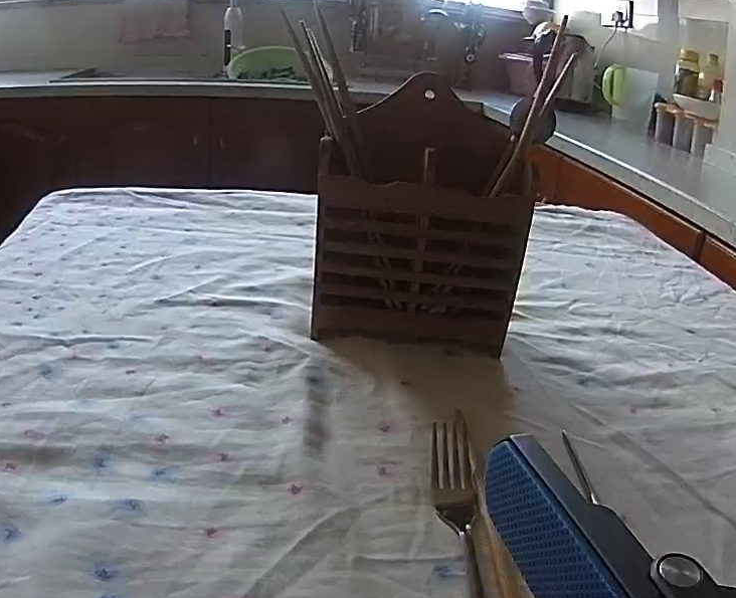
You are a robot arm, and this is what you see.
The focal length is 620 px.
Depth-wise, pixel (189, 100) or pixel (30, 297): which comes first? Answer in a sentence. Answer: Pixel (30, 297) is in front.
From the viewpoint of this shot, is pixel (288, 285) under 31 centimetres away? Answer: no
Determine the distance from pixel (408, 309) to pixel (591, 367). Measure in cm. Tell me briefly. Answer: approx 14.9 centimetres
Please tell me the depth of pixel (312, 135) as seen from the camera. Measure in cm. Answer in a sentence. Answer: Pixel (312, 135) sits about 154.1 centimetres away.
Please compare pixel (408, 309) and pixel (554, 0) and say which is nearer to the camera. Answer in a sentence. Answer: It's pixel (408, 309).
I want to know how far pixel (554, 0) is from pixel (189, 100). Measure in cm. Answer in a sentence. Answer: It's about 156.2 centimetres.
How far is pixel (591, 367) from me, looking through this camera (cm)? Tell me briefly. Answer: 44.5 centimetres.
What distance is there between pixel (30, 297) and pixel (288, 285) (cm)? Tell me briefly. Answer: Best guess: 20.9 centimetres.
